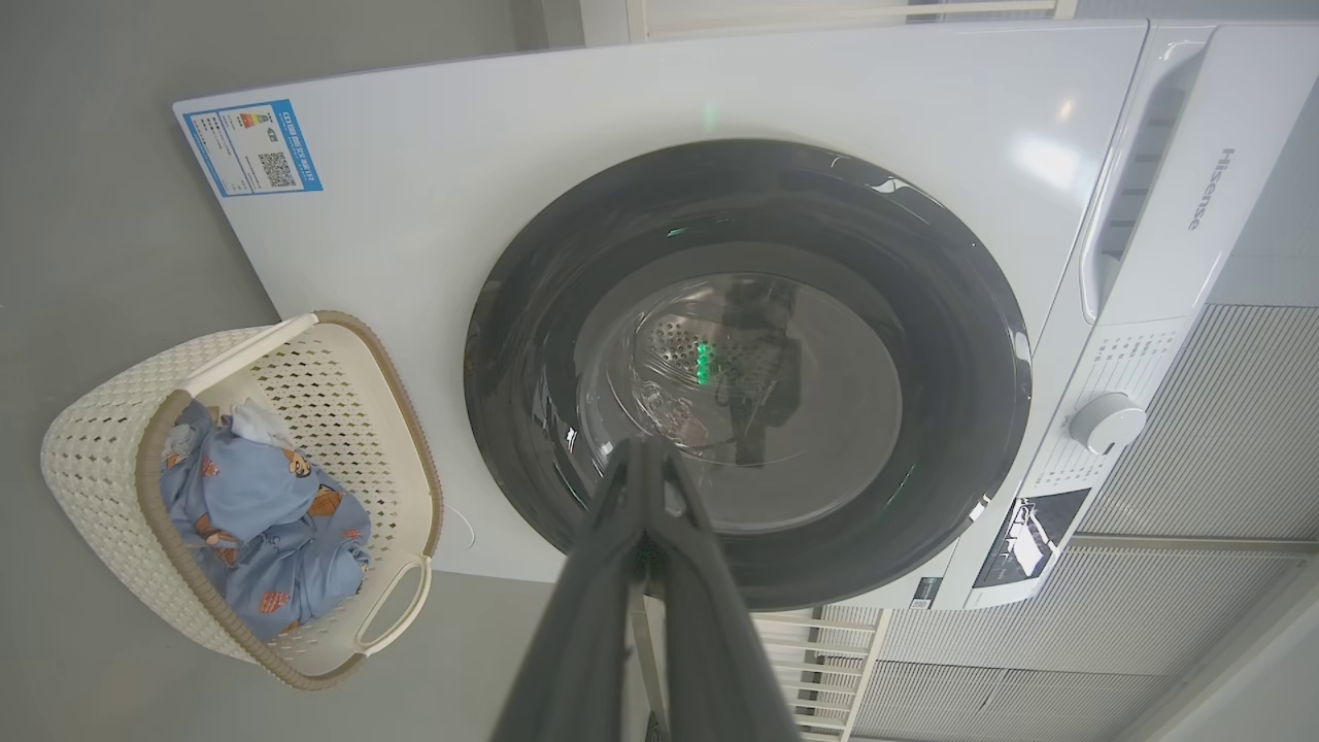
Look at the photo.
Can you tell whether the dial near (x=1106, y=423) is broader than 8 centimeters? Nope.
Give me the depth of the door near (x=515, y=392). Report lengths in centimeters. Estimated at 43.0 centimeters.
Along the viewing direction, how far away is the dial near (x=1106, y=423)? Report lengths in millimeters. 399 millimeters.
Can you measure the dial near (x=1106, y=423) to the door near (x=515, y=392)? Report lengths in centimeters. 48.2 centimeters or so.
